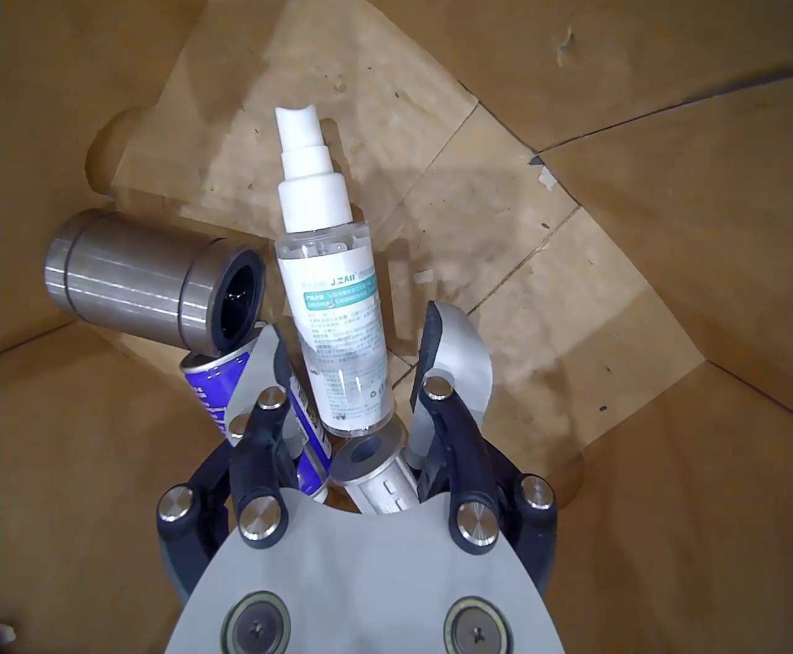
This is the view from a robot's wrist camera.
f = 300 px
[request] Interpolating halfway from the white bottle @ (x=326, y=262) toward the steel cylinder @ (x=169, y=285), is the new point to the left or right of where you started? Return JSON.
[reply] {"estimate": "left"}
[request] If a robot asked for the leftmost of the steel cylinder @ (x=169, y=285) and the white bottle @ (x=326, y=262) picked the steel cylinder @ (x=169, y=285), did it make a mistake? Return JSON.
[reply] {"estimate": "no"}
